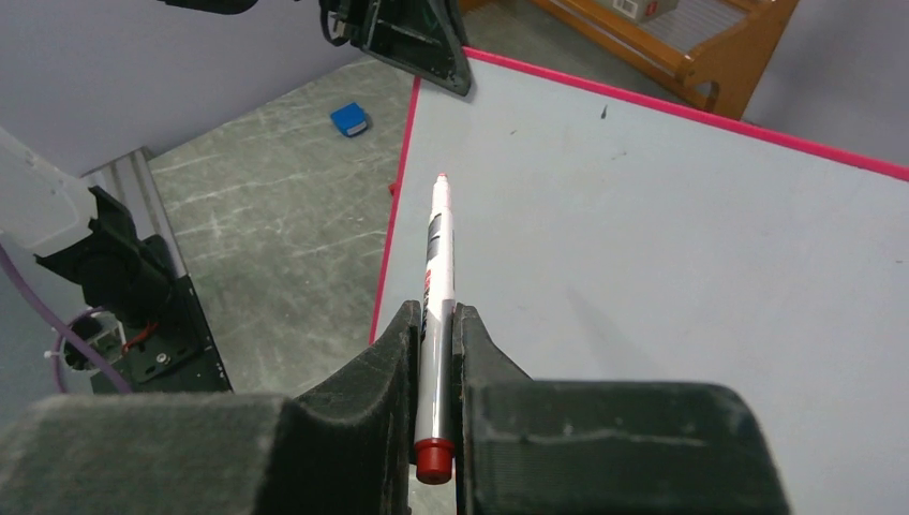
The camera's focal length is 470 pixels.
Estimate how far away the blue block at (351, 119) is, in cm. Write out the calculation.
Physical size ~ 4.9 cm
Endpoints: (335, 128), (366, 112)
Size in pixels = sqrt((366 - 335)**2 + (128 - 112)**2) = 35 px
Distance from the camera = focal length * physical size / size in pixels = 470 * 4.9 / 35 = 65.8 cm
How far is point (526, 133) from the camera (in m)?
0.305
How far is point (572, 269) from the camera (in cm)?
31.5
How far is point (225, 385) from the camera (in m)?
0.479
